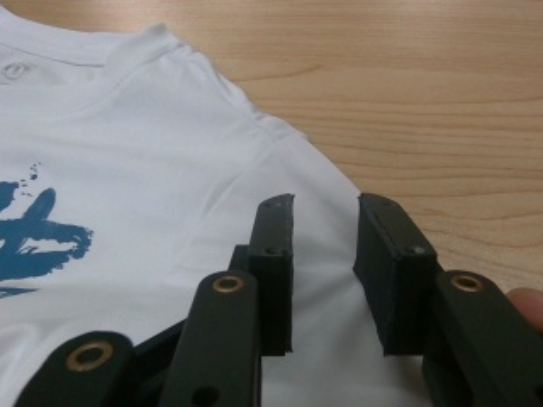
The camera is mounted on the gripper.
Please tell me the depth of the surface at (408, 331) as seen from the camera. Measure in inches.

Approximately 2.9 inches.

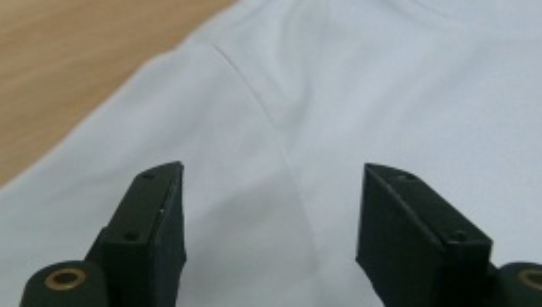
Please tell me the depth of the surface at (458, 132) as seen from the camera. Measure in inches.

Approximately 6.0 inches.

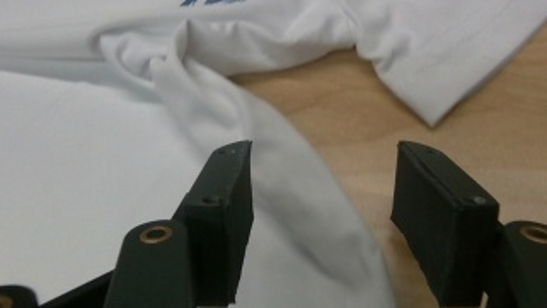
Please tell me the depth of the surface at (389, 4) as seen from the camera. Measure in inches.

Approximately 6.1 inches.

